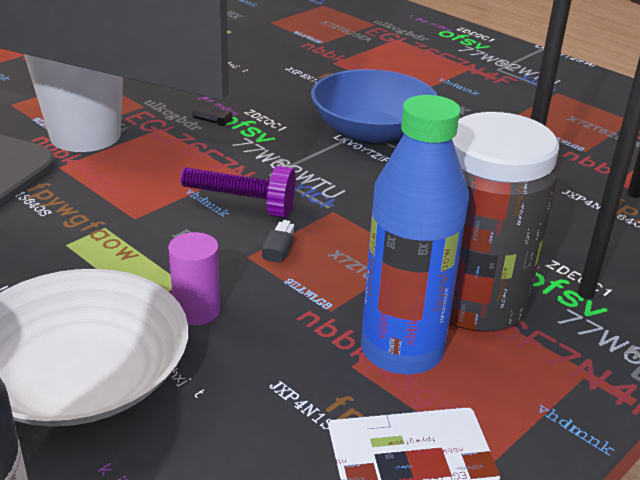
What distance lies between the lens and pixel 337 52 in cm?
94.7

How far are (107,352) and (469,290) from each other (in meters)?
0.227

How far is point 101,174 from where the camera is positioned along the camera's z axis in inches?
28.20

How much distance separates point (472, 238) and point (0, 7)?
332 millimetres

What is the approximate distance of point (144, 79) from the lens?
0.540 m

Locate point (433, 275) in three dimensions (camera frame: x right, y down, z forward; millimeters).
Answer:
(64, 20, 493)

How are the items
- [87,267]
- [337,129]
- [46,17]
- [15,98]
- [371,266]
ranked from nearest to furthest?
[371,266], [46,17], [87,267], [337,129], [15,98]

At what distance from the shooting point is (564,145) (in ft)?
2.592

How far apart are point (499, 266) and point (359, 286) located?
0.111m

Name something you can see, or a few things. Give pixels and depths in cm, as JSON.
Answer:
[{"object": "hex key", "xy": [213, 116], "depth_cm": 79.5}, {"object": "cylinder", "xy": [195, 276], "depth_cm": 54.3}]

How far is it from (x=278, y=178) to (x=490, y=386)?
22.7cm

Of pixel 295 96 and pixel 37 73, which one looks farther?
pixel 295 96

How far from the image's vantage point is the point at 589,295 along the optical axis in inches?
23.69

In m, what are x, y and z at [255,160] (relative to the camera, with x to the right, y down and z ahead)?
(-0.055, -0.068, 0.745)

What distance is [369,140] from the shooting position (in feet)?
2.490

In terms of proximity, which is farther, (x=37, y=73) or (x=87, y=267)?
(x=37, y=73)

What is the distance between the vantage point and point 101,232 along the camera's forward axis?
2.124ft

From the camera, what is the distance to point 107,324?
55.3 cm
